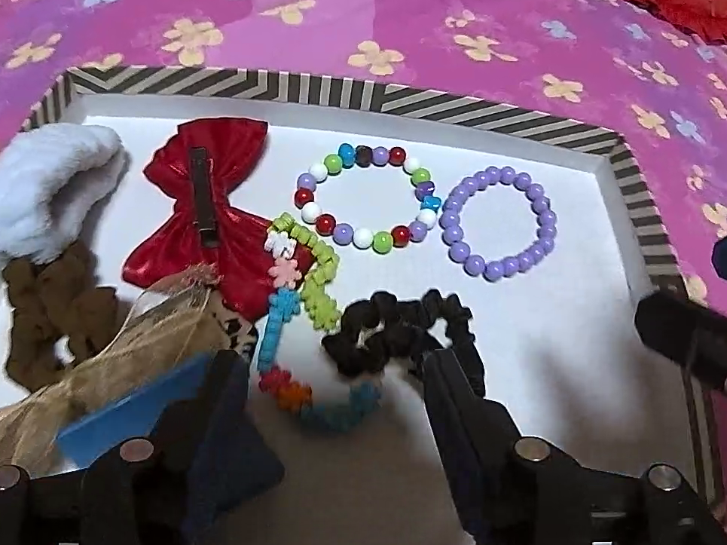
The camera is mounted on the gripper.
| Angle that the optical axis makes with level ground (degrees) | 58° |
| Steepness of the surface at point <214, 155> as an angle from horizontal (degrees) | 29° |
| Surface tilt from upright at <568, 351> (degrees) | 89° |
